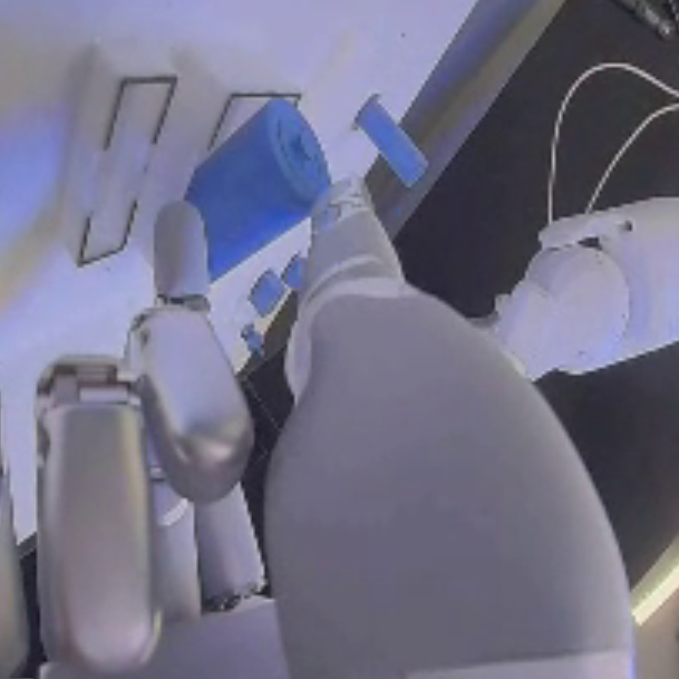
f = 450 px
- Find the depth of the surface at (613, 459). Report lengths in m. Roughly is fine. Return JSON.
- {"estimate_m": 0.86}
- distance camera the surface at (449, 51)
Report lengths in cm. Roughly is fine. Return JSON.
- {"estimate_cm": 31}
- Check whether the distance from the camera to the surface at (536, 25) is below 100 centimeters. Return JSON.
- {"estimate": true}
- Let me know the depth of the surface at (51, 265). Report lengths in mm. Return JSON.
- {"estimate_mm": 125}
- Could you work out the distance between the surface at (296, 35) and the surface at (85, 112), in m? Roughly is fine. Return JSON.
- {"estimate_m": 0.08}
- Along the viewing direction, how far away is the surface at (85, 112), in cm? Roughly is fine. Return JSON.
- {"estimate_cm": 10}
